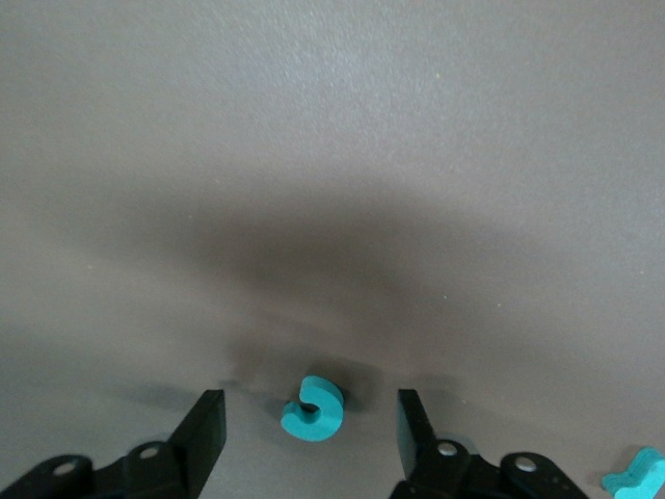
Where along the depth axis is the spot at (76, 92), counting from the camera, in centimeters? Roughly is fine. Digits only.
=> 13
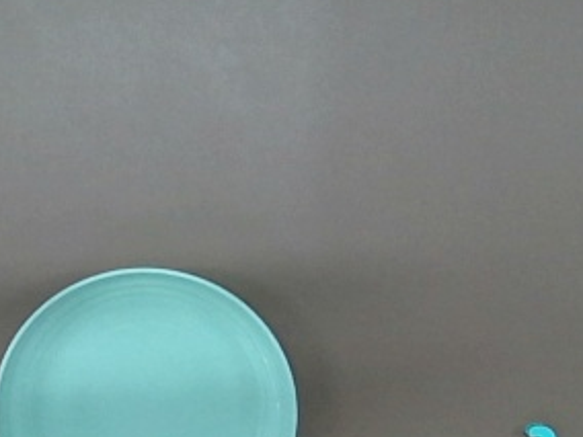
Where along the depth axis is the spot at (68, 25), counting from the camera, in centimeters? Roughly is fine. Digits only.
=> 49
